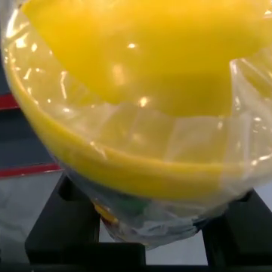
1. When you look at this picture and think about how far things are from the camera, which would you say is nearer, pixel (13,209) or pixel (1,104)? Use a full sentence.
Of pixel (13,209) and pixel (1,104), the shallower in depth is pixel (1,104).
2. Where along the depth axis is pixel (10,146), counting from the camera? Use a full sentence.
In camera coordinates, pixel (10,146) has a depth of 41.2 inches.
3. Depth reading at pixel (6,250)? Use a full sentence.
The distance from the camera to pixel (6,250) is 38.1 inches.
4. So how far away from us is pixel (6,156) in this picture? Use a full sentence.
Pixel (6,156) lies at roughly 40.5 inches from the camera.
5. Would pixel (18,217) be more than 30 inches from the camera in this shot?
yep
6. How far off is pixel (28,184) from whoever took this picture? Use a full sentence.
Along the camera's viewing axis, pixel (28,184) is 42.3 inches out.
